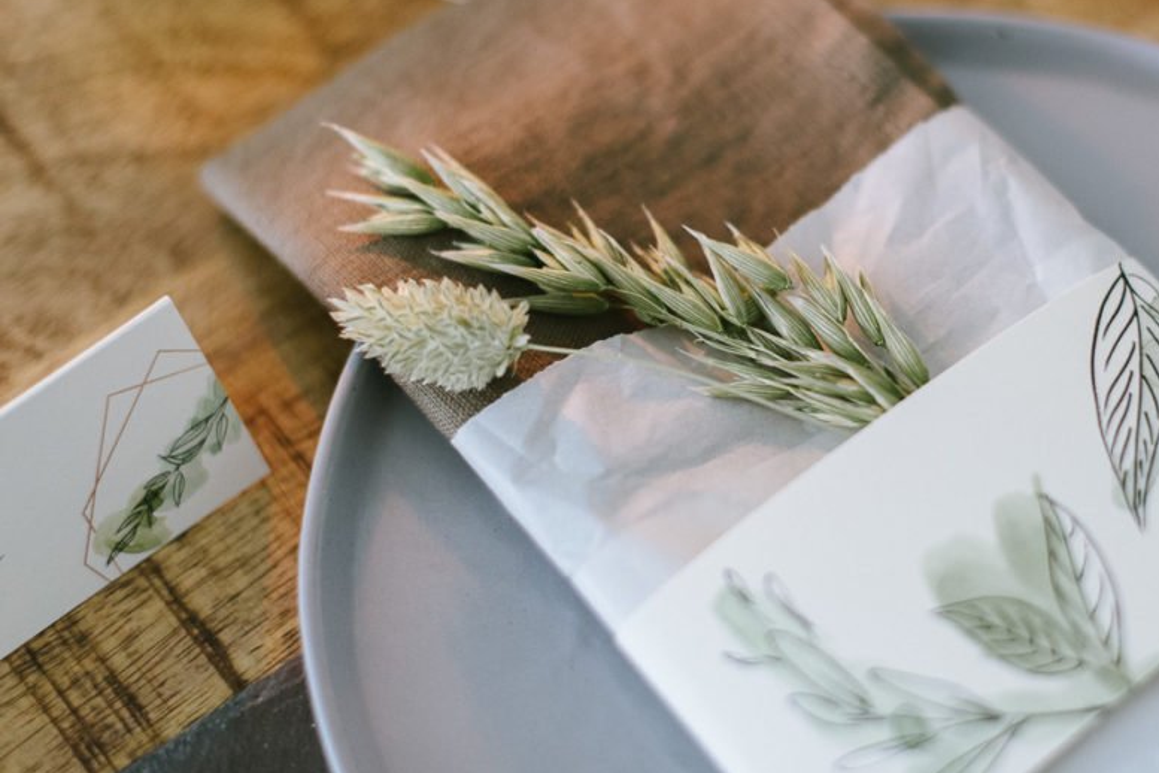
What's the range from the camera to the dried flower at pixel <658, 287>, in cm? 38.1 cm
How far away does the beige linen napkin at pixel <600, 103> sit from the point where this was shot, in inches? 16.7 in
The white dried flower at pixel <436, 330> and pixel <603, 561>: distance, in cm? 4.9 cm
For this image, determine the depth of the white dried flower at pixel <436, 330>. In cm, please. 36.9 cm
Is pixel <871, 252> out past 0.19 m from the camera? yes
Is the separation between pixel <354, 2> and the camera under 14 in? no
